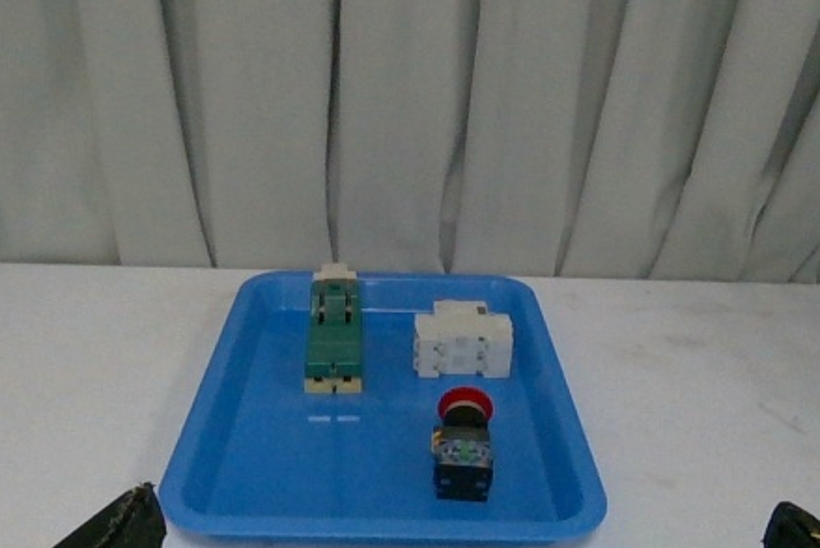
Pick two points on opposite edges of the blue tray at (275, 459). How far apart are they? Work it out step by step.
Real size ~ 25.9 cm
Opposite edges: (194, 405), (573, 410)
Apparent size = sqrt((573 - 194)**2 + (410 - 405)**2) = 379 px
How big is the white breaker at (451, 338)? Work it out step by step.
Real size ~ 7.6 cm
Opposite edges: (415, 338), (512, 338)
Apparent size = 512 - 415 = 97 px
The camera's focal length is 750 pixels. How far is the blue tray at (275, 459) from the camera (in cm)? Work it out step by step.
Distance = focal length * real size / apparent size = 750 * 25.9 / 379 = 51.3 cm
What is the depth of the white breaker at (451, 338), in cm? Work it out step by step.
Distance = focal length * real size / apparent size = 750 * 7.6 / 97 = 58.8 cm
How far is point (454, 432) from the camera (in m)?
0.486
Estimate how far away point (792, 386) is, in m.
0.599
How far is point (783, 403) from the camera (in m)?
0.581
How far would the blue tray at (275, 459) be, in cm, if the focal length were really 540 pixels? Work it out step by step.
Distance = focal length * real size / apparent size = 540 * 25.9 / 379 = 36.9 cm
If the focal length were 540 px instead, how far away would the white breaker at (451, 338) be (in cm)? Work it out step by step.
Distance = focal length * real size / apparent size = 540 * 7.6 / 97 = 42.3 cm
